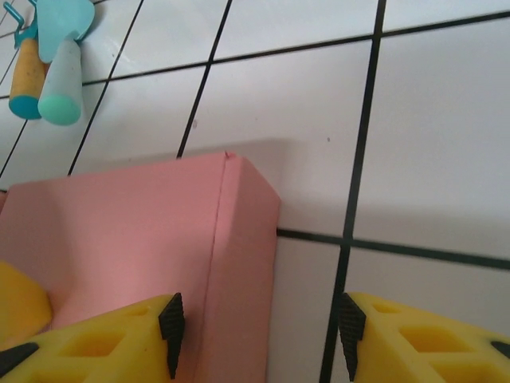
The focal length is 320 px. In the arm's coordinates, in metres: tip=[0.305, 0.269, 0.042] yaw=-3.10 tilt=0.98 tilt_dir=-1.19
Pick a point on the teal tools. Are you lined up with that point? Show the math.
Teal tools: pixel (56, 72)
Going straight down, the gripper lands at: (300, 317)
Error right in the picture ~ -0.163 m
Error up in the picture ~ 0.172 m
Picture right, in the arm's axes = (cos(yaw), sin(yaw)) = (cos(-3.10), sin(-3.10)) = (-0.999, -0.042)
Picture up, in the arm's axes = (-sin(yaw), cos(yaw)) = (0.042, -0.999)
Move = error right * picture right + error up * picture up = -0.163 * (-0.999, -0.042) + 0.172 * (0.042, -0.999) = (0.170, -0.165) m
Target = tip + move = (0.305, 0.269) + (0.170, -0.165) = (0.475, 0.104) m
Length of the move = sqrt(0.170**2 + (-0.165)**2) = 0.237 m
Lined up (within 0.02 m)? 0.237 >= 0.02, so no
